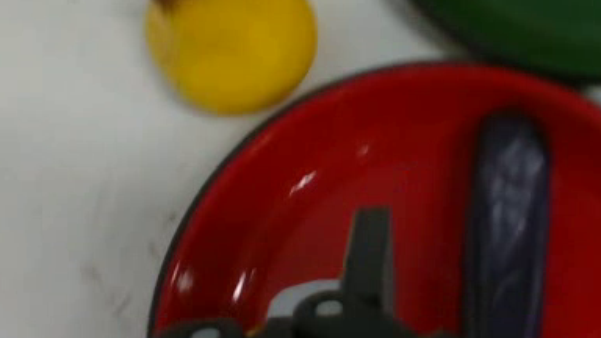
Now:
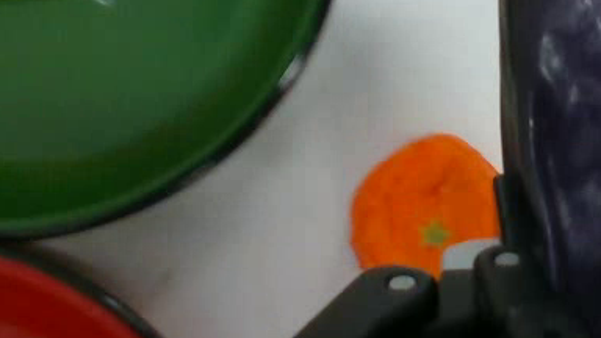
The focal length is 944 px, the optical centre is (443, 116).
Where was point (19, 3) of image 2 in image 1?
out of view
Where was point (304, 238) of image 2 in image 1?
out of view
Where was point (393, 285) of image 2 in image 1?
on the gripper
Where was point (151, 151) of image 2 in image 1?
out of view
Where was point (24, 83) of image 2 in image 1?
out of view
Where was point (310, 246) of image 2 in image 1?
out of view
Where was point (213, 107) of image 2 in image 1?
out of view
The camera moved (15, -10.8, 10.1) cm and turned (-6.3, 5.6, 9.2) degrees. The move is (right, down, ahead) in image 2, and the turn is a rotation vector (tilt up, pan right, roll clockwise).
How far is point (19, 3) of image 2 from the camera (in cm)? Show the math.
Same point in image 1: out of view, so can't triangulate
Depth: about 35.1 cm
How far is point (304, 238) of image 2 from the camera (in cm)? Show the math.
Same point in image 1: out of view, so can't triangulate
Depth: about 34.0 cm
